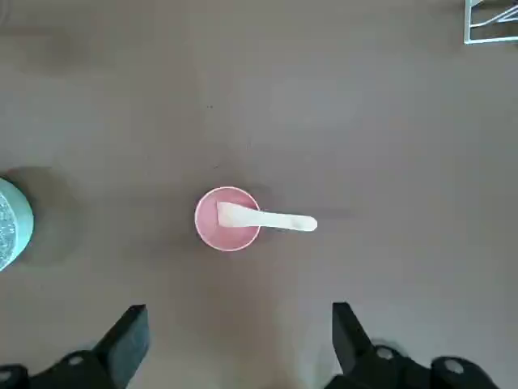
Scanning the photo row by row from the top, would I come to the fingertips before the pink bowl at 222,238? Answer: no
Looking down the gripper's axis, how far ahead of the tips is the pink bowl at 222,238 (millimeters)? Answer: ~433 millimeters
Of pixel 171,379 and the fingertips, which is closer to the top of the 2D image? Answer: the fingertips
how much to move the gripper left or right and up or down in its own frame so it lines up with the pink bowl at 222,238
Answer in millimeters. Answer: 65 millimeters left, then 77 millimeters down
